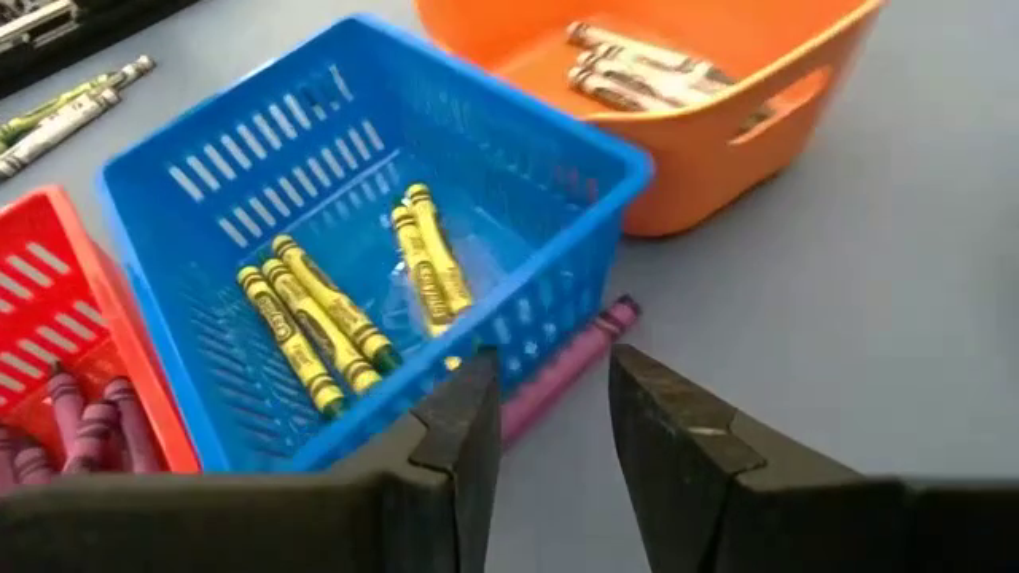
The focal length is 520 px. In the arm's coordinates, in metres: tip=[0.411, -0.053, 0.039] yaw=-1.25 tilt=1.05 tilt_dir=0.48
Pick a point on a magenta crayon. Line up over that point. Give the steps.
Magenta crayon: pixel (97, 427)
Spot straight below the gripper: (587, 448)
Gap right in the image ≈ -0.157 m
Gap up in the image ≈ 0.014 m
Image right, in the arm's axes = (cos(yaw), sin(yaw)) = (cos(-1.25), sin(-1.25)) = (0.315, -0.949)
Image up, in the arm's axes = (-sin(yaw), cos(yaw)) = (0.949, 0.315)
Move = gap right * image right + gap up * image up = -0.157 * (0.315, -0.949) + 0.014 * (0.949, 0.315) = (-0.036, 0.153) m
New position = tip + move = (0.411, -0.053) + (-0.036, 0.153) = (0.375, 0.100) m
Length of the move = sqrt((-0.036)^2 + 0.153^2) = 0.157 m
Lined up to begin with (within 0.02 m)? 0.157 >= 0.02, so no
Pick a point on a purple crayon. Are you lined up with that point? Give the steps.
Purple crayon: pixel (585, 349)
Spot straight below the gripper: (587, 448)
Gap right in the image ≈ 0.002 m
Gap up in the image ≈ 0.026 m
Image right, in the arm's axes = (cos(yaw), sin(yaw)) = (cos(-1.25), sin(-1.25)) = (0.315, -0.949)
Image up, in the arm's axes = (-sin(yaw), cos(yaw)) = (0.949, 0.315)
Move = gap right * image right + gap up * image up = 0.002 * (0.315, -0.949) + 0.026 * (0.949, 0.315) = (0.025, 0.006) m
New position = tip + move = (0.411, -0.053) + (0.025, 0.006) = (0.436, -0.047) m
Length of the move = sqrt(0.025^2 + 0.006^2) = 0.026 m
Lined up (within 0.02 m)? 0.026 >= 0.02, so no
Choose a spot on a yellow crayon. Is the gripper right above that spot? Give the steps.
Yellow crayon: pixel (309, 368)
Spot straight below the gripper: (587, 448)
Gap right in the image ≈ -0.085 m
Gap up in the image ≈ 0.028 m
Image right, in the arm's axes = (cos(yaw), sin(yaw)) = (cos(-1.25), sin(-1.25)) = (0.315, -0.949)
Image up, in the arm's axes = (-sin(yaw), cos(yaw)) = (0.949, 0.315)
Move = gap right * image right + gap up * image up = -0.085 * (0.315, -0.949) + 0.028 * (0.949, 0.315) = (0.000, 0.089) m
New position = tip + move = (0.411, -0.053) + (0.000, 0.089) = (0.411, 0.036) m
Length of the move = sqrt(0.000^2 + 0.089^2) = 0.089 m
Lined up (within 0.02 m)? 0.089 >= 0.02, so no
